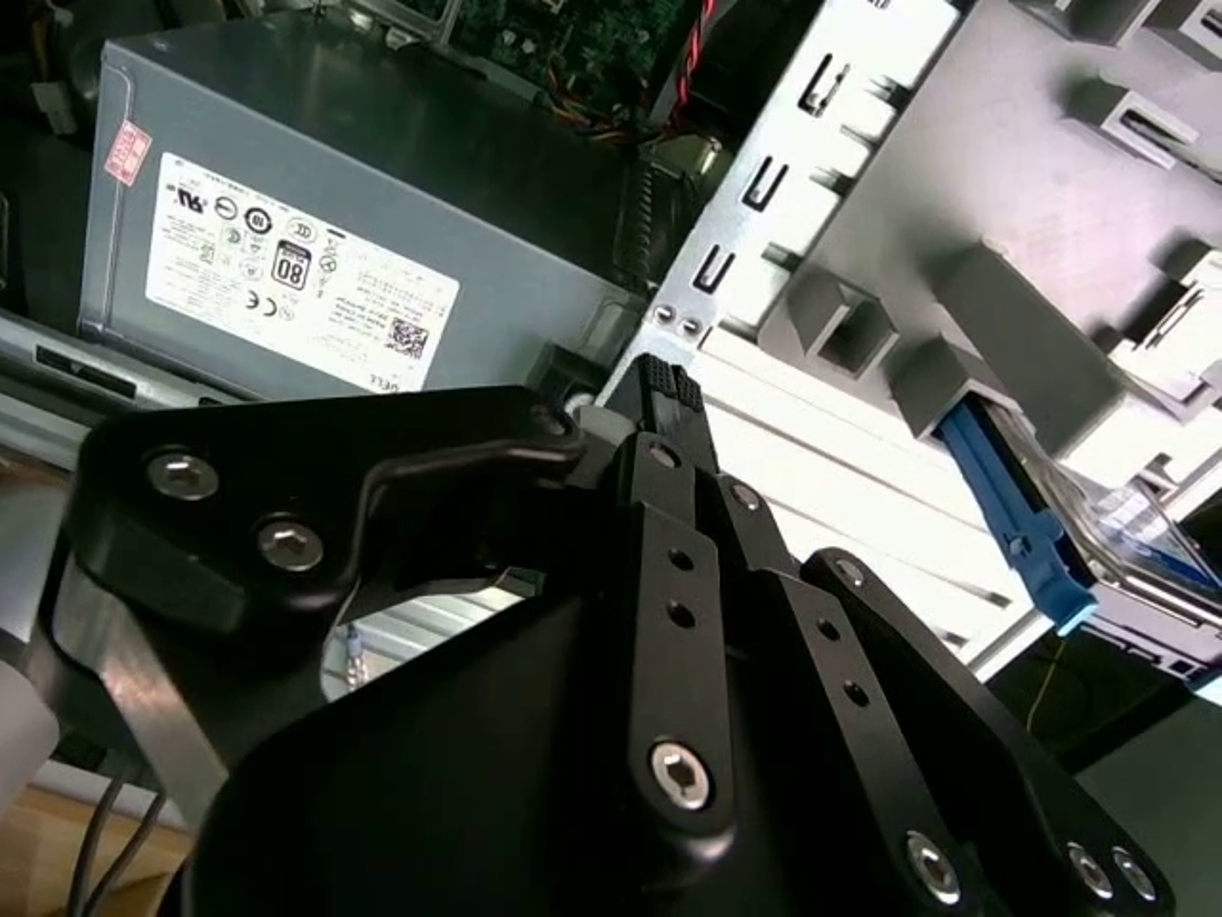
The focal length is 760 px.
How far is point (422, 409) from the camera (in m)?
0.102
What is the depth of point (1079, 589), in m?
0.241
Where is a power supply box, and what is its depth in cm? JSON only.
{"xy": [333, 214], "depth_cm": 18.9}
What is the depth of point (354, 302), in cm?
20.2
